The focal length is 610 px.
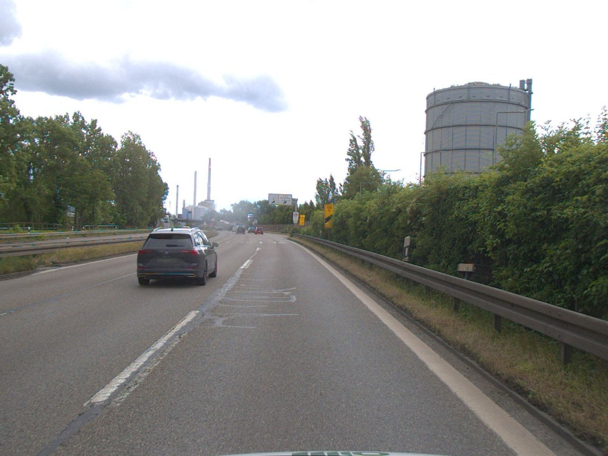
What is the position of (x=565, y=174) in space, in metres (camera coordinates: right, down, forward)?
(3.20, -0.62, 7.48)

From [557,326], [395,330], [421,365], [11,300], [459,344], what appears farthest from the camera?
[11,300]

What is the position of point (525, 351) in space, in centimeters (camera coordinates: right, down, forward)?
(242, 128, 668)

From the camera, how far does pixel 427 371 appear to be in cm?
675

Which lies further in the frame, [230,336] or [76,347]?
[230,336]

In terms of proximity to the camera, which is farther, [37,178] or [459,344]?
[37,178]

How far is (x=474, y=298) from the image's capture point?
28.7ft

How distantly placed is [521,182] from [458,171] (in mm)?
6970

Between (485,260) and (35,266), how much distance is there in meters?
16.2

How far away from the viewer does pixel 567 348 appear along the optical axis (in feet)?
19.8

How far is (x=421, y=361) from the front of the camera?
716 cm

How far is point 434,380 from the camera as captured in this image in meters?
6.25

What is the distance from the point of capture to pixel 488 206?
10164mm

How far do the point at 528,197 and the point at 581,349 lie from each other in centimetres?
276

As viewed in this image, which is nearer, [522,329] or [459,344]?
[459,344]

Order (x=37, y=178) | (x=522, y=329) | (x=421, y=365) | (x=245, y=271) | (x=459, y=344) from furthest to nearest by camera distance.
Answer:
(x=37, y=178) > (x=245, y=271) > (x=522, y=329) > (x=459, y=344) > (x=421, y=365)

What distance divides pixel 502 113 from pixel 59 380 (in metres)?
33.0

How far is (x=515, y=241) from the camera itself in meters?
9.56

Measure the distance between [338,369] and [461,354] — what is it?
1.74 meters

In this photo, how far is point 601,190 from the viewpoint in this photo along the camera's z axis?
20.3 feet

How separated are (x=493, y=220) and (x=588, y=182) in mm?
2993

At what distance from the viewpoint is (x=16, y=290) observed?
15109mm

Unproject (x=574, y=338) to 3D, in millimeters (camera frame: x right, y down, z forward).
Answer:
(2510, 972, 5675)
